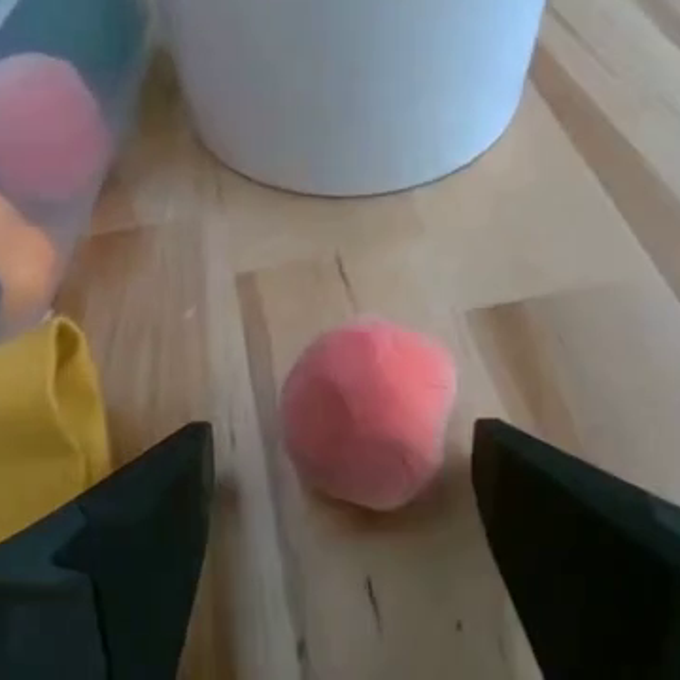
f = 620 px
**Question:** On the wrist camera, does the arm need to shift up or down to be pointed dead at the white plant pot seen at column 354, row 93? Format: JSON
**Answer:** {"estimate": "up"}

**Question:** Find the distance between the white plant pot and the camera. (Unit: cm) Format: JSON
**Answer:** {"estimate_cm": 12.7}

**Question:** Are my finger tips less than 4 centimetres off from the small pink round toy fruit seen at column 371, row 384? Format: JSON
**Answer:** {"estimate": true}

